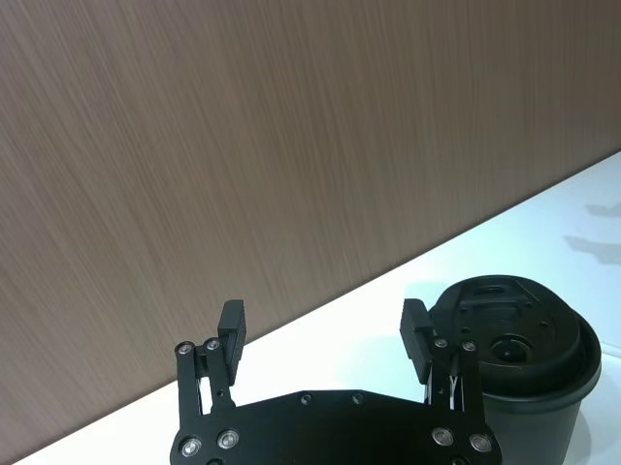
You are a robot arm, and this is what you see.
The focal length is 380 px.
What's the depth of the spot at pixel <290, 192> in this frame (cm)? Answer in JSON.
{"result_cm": 38.6}
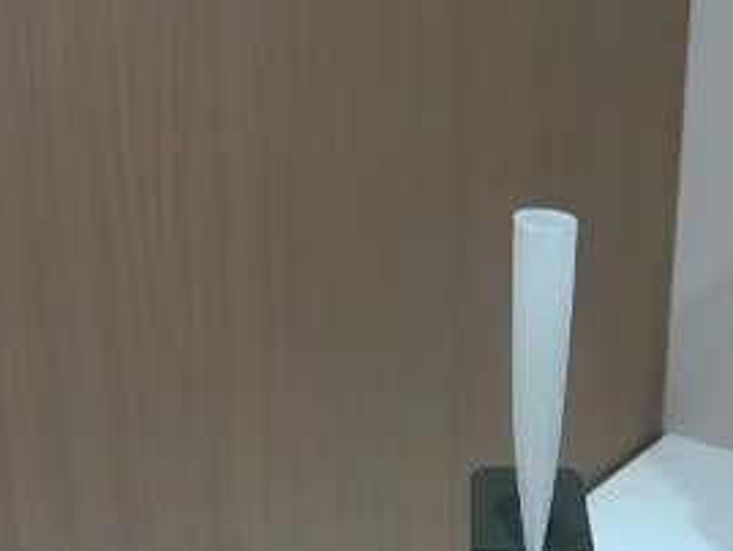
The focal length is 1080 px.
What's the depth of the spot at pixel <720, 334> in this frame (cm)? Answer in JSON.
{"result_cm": 78.8}
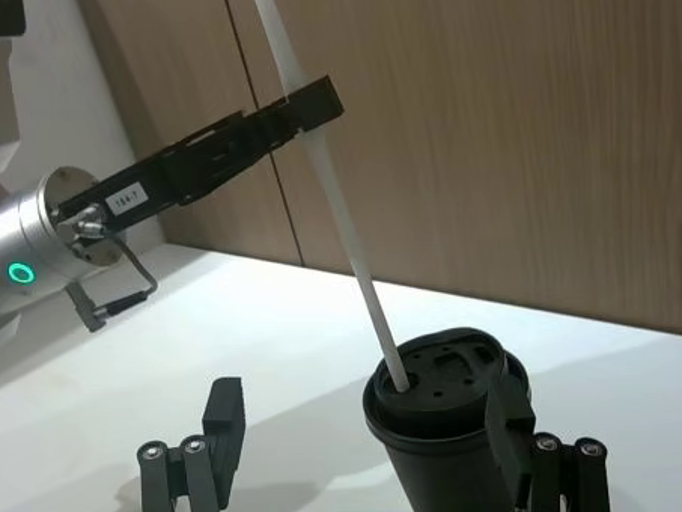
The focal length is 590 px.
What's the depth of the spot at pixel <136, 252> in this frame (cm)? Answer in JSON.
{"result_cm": 96.1}
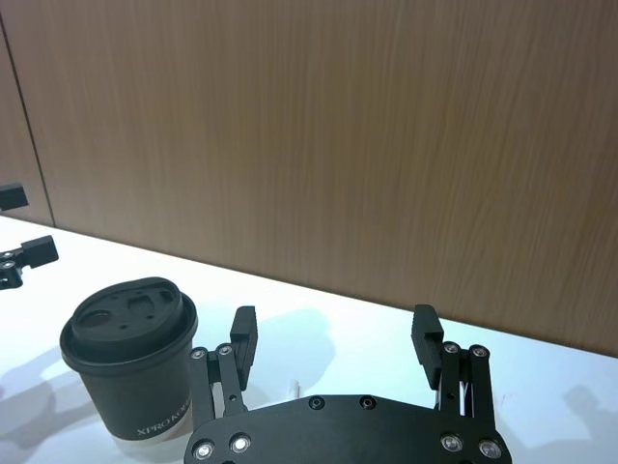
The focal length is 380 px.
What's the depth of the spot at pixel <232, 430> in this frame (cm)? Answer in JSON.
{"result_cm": 10.6}
